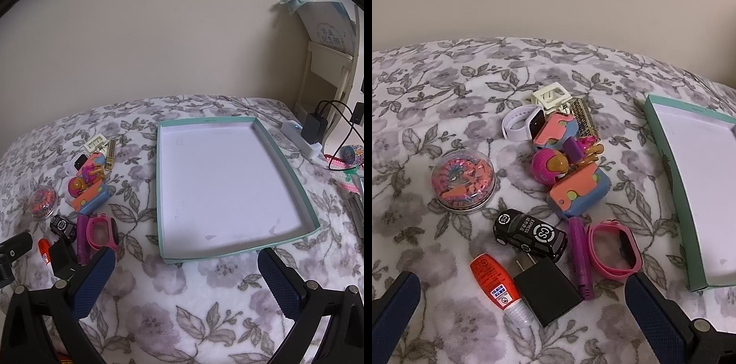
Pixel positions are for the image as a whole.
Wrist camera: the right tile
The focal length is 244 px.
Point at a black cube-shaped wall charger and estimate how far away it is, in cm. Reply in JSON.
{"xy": [548, 295], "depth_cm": 19.0}
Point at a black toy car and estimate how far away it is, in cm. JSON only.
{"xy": [532, 235], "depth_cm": 21.7}
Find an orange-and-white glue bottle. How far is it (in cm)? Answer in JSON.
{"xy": [499, 291], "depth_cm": 20.0}
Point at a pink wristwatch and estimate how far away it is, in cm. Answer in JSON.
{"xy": [615, 251], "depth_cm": 23.4}
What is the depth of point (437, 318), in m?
0.20
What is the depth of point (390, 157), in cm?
30.2
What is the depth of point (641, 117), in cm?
33.3
